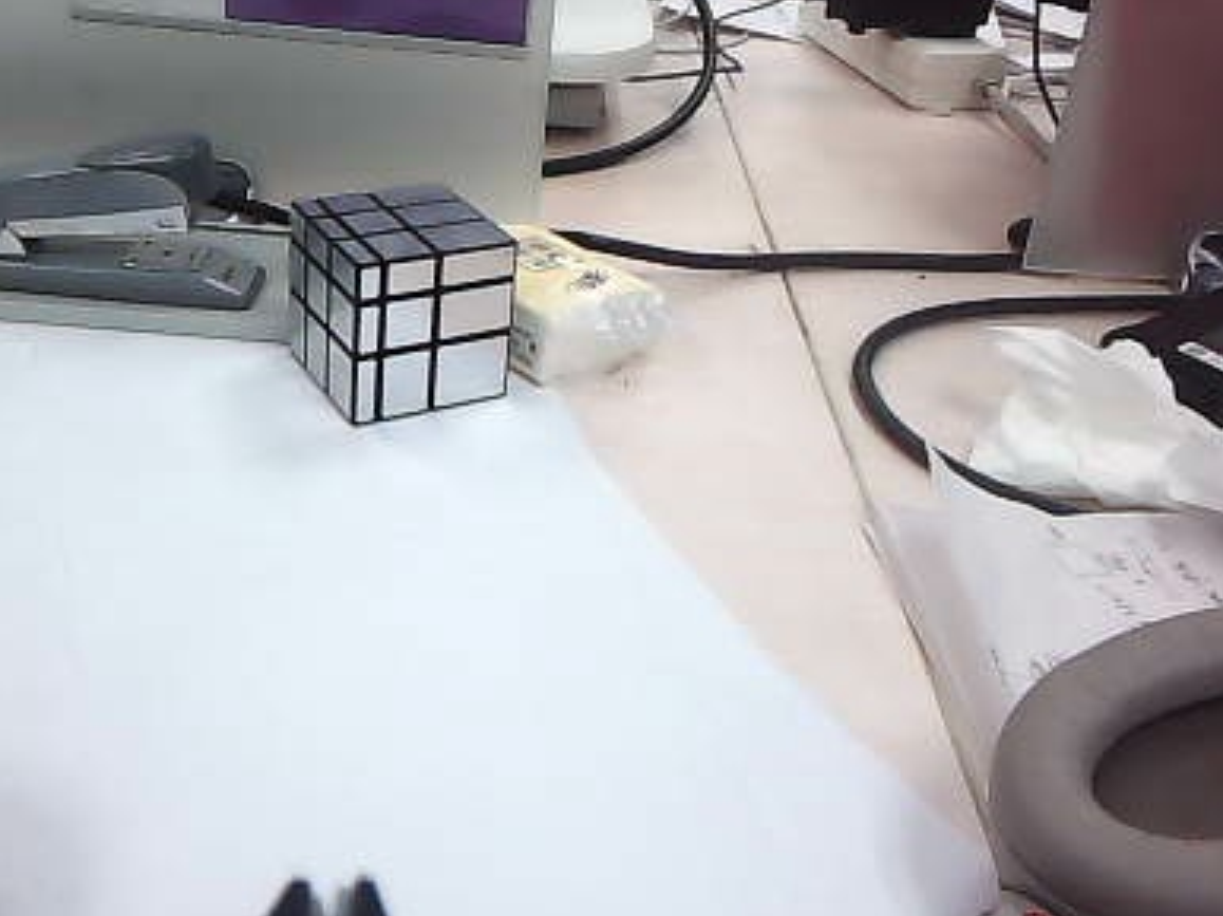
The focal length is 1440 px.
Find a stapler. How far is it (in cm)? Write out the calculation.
Position in the image: (96, 226)
Edge pixels: (72, 296), (82, 157)
Apparent span = √((82 - 72)² + (296 - 157)²) = 139 px
True span ≈ 5.1 cm
Distance from the camera = focal length · true span / apparent span = 1440 · 5.1 / 139 = 52.8 cm
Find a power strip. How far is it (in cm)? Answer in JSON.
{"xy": [926, 74], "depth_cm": 80.5}
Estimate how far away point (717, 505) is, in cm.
43.9
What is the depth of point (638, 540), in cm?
41.9
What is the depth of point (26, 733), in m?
0.335
